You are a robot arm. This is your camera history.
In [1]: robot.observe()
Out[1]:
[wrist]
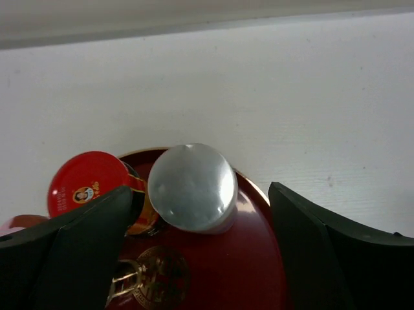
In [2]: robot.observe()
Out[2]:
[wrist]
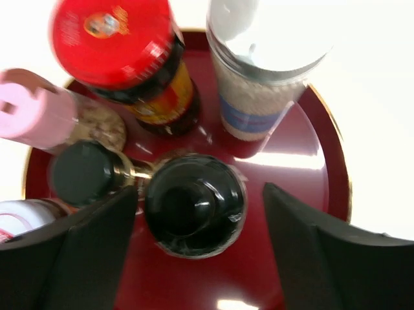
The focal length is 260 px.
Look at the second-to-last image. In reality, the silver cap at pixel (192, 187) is 0.059 metres wide.
